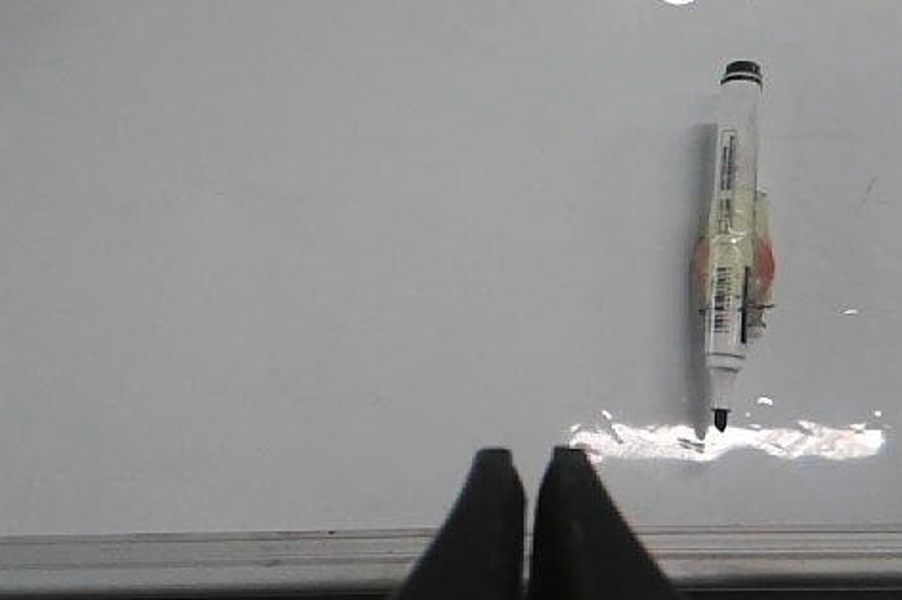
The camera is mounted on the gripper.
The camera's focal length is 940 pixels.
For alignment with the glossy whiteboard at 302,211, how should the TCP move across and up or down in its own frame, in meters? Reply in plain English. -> The alignment correction needed for the glossy whiteboard at 302,211 in the gripper's frame is 0.084 m to the left and 0.042 m down.
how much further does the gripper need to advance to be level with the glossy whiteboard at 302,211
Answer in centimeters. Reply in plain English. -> The glossy whiteboard at 302,211 lies ahead of the gripper tips, along the gripper axis, by 24.8 cm.
